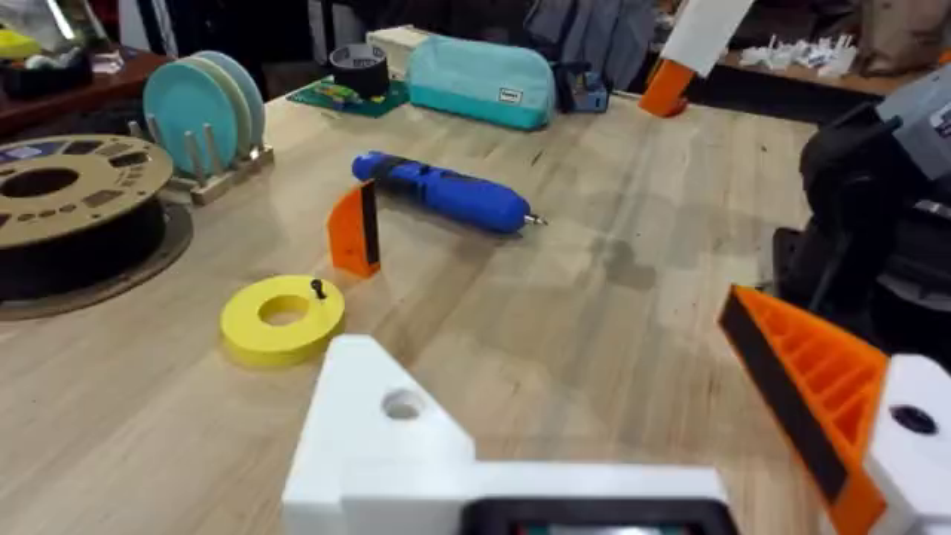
[request] For a 10 centimeters opening, is the blue screwdriver narrow enough?
[reply] Yes
[request] How far into the scene is the small dark screw, counting from the camera? No need to be exact.
[reply] 41 centimeters
[request] Depth reading at the plain white holder? No need to be exact.
[reply] 12 centimeters
